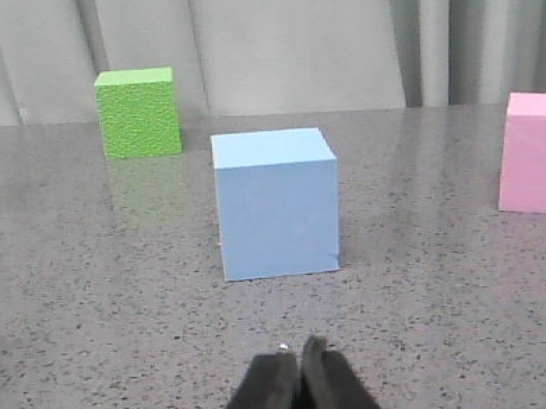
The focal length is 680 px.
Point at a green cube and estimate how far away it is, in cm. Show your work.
Location: (137, 112)
Edge pixels: (98, 117), (178, 109)
Span in pixels = sqrt((178 - 98)^2 + (117 - 109)^2) = 80 px
Actual span ≈ 6.2 cm
Distance = focal length * actual span / span in pixels = 680 * 6.2 / 80 = 52.7 cm
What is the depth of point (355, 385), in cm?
10.3
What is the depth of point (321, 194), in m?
0.334
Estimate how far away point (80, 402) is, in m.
0.260
